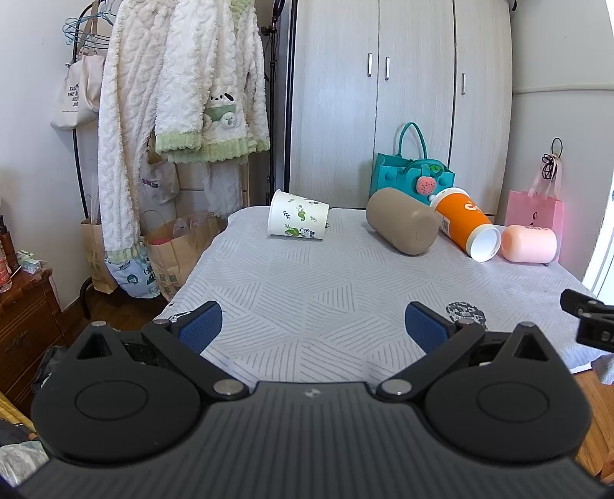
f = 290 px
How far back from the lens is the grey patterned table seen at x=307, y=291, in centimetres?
29.4 cm
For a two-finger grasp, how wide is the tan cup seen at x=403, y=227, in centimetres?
7.3 cm
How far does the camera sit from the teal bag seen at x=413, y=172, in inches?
35.6 in
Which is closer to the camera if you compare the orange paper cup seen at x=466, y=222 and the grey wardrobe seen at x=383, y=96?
the orange paper cup
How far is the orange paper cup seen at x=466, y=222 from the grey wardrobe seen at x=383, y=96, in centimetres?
79.8 cm
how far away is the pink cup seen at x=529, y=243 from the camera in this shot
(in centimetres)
35.0 cm
